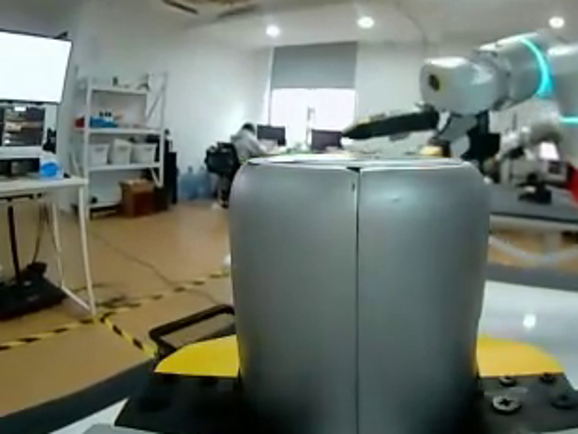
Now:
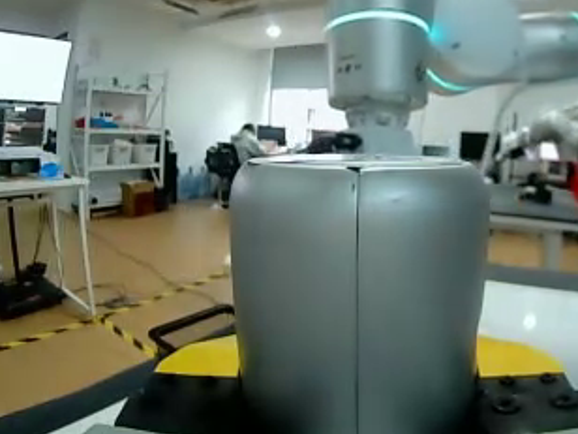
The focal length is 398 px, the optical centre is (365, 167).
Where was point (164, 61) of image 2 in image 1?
[163, 60]
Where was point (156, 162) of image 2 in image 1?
[156, 162]
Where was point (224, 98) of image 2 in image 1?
[223, 98]
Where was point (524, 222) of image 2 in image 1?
[524, 222]
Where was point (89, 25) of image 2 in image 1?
[89, 24]
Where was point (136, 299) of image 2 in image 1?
[135, 299]
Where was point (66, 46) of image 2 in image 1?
[66, 45]
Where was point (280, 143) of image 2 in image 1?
[280, 143]
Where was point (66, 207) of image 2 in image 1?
[66, 207]
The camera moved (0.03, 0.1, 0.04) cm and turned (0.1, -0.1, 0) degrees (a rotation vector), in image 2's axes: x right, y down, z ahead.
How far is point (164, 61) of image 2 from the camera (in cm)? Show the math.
In image 1: (163, 60)
Lens distortion: too large to triangulate
Depth ≈ 468.6 cm
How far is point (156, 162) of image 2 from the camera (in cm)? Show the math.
In image 1: (156, 162)
Lens distortion: too large to triangulate
Depth ≈ 454.8 cm
